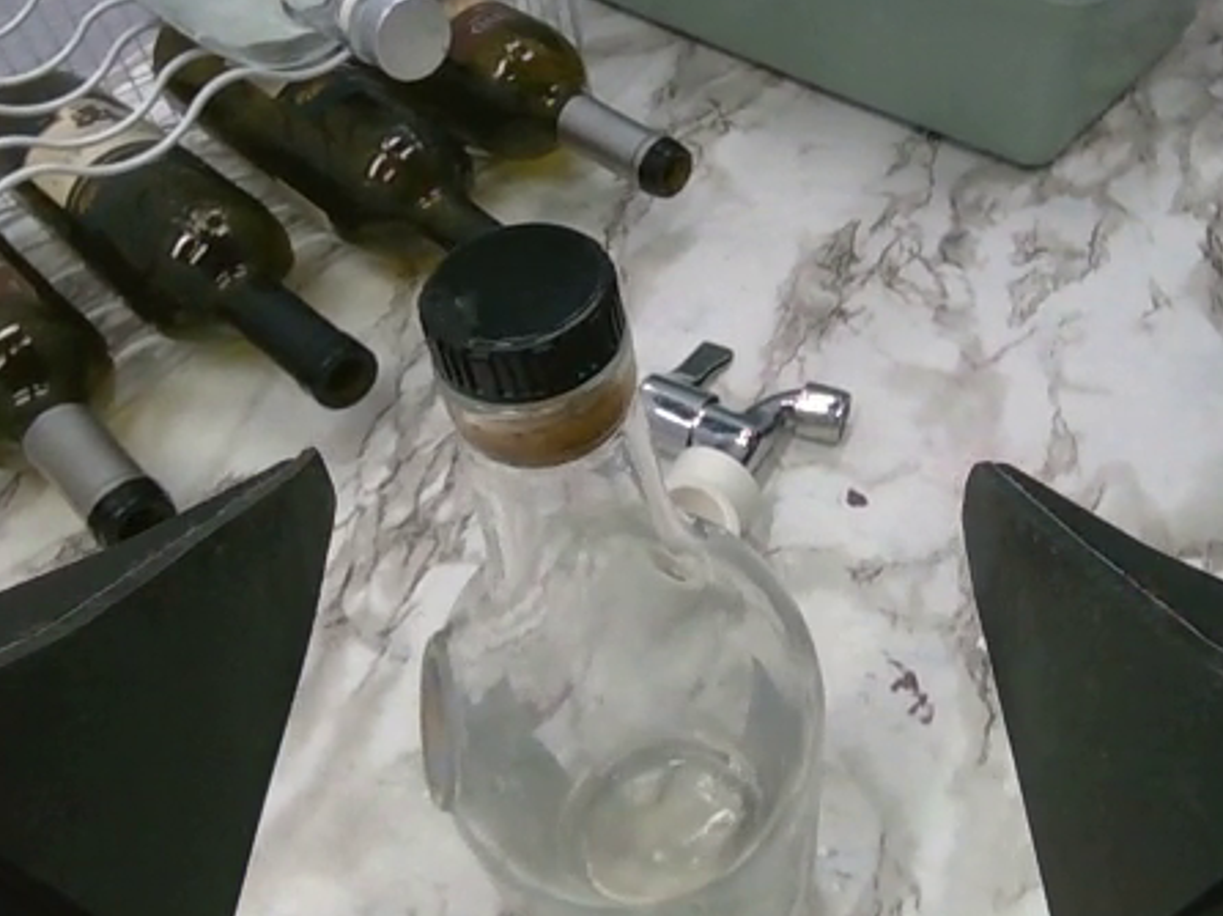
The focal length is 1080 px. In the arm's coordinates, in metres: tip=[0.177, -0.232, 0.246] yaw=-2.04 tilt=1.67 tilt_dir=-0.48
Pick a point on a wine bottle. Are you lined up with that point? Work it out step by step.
Wine bottle: at (171, 231)
Where the gripper would land if lowered straight down: (704, 790)
Offset right in the picture ≈ -0.236 m
Offset up in the picture ≈ 0.278 m
Picture right, in the arm's axes = (cos(yaw), sin(yaw)) = (cos(-2.04), sin(-2.04)) = (-0.452, -0.892)
Picture up, in the arm's axes = (-sin(yaw), cos(yaw)) = (0.892, -0.452)
Move = offset right × picture right + offset up × picture up = -0.236 × (-0.452, -0.892) + 0.278 × (0.892, -0.452) = (0.355, 0.085) m
New position = tip + move = (0.177, -0.232) + (0.355, 0.085) = (0.532, -0.147) m
Distance to move = √(0.355² + 0.085²) = 0.365 m
Lined up (within 0.02 m)? 0.365 ≥ 0.02, so no
